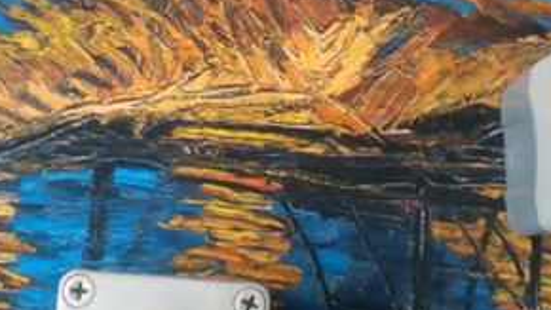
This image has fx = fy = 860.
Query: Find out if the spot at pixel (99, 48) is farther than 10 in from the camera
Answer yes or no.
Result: Yes.
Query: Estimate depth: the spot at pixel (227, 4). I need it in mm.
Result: 402
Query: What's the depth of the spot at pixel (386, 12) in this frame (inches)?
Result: 16.0
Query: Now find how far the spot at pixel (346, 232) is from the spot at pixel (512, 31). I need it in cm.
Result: 12.3
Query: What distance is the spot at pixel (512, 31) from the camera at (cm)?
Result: 40.7
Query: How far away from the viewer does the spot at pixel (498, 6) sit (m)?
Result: 0.409
